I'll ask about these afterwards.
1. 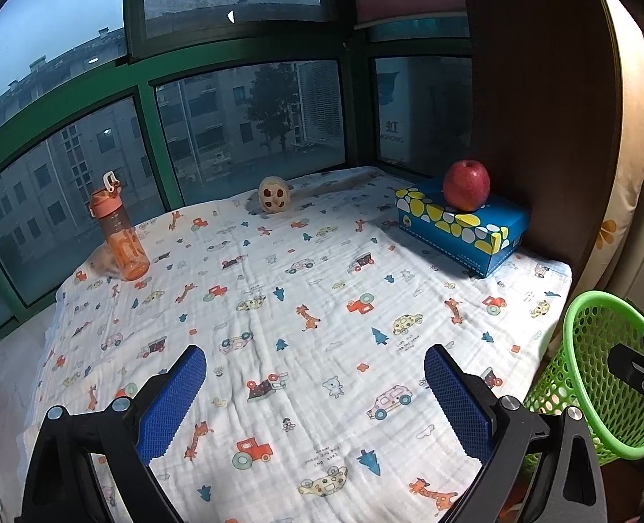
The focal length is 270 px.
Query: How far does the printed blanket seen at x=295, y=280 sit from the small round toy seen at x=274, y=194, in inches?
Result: 10.7 in.
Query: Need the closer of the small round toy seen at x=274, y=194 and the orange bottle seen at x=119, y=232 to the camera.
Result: The orange bottle.
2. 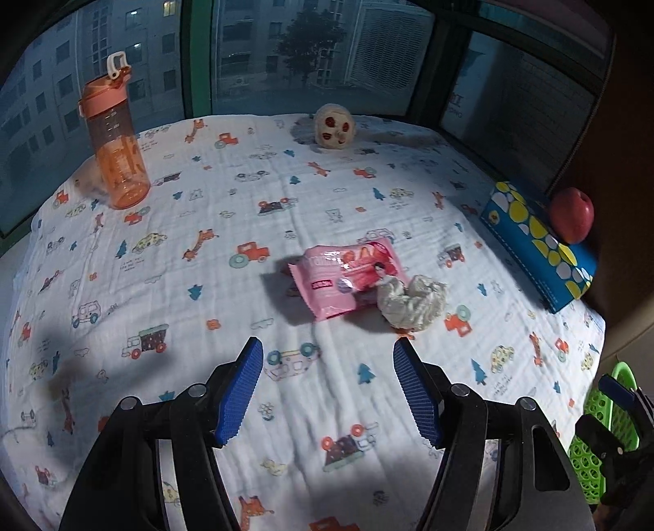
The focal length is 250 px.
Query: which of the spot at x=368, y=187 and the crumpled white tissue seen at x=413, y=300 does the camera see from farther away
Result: The spot at x=368, y=187.
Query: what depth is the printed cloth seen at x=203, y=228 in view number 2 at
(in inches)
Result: 11.0 in.
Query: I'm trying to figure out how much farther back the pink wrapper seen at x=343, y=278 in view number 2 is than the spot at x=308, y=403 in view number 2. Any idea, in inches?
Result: 2.3 in.
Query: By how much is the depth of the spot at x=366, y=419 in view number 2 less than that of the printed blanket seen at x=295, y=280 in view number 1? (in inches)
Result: 10.3 in.
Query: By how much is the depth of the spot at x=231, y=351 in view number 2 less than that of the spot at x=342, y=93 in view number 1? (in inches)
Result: 21.8 in.
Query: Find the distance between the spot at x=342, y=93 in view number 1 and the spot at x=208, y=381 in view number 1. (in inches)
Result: 33.9 in.
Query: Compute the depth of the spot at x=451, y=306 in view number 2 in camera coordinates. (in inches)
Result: 10.3 in.
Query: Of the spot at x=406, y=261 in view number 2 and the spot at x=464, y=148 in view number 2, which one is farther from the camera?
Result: The spot at x=464, y=148 in view number 2.
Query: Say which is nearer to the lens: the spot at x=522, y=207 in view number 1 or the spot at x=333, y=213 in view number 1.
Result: The spot at x=522, y=207 in view number 1.
